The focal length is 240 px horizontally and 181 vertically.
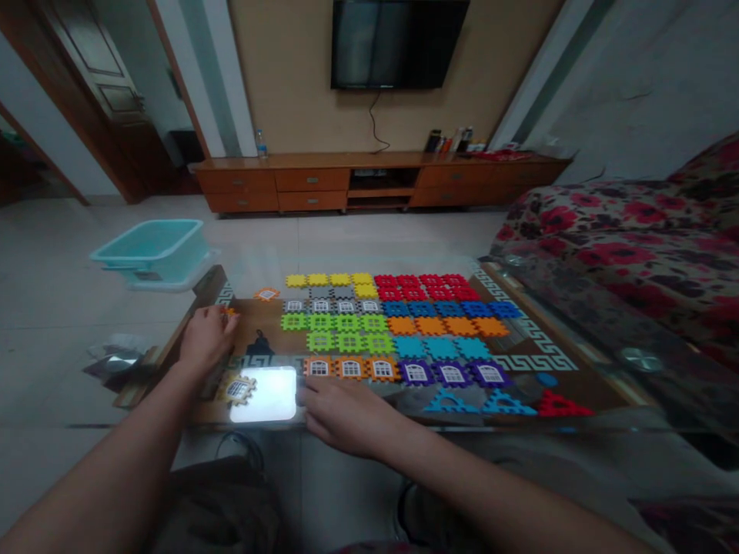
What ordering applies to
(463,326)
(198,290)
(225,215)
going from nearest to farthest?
(463,326) < (198,290) < (225,215)

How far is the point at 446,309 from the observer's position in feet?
1.886

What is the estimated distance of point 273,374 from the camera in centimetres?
88.1

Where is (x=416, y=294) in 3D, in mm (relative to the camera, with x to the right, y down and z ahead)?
(105, 56, 608)

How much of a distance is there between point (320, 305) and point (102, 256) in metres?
0.496

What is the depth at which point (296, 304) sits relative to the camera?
1.700 feet

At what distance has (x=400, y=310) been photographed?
55.3 centimetres

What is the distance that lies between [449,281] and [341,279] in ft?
0.904

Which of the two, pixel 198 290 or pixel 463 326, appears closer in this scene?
pixel 463 326

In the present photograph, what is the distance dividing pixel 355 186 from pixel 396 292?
1709 millimetres

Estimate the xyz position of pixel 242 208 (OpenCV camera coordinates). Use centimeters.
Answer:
(-95.2, -68.6, 163.9)

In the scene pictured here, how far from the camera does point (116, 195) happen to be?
176.0 cm

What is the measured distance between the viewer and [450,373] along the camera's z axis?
0.442 meters

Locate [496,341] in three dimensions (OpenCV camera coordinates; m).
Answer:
(0.397, 0.276, 0.883)

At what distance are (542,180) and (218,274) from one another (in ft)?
7.550

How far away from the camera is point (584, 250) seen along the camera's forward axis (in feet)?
3.287

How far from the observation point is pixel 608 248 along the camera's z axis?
0.955 metres

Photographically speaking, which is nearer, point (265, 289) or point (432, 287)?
point (265, 289)

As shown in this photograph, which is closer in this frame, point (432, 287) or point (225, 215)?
point (432, 287)

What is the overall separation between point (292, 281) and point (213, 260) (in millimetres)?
294

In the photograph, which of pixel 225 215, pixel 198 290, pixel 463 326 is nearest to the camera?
pixel 463 326

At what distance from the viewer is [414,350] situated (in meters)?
0.467

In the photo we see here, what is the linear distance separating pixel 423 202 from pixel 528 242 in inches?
41.25
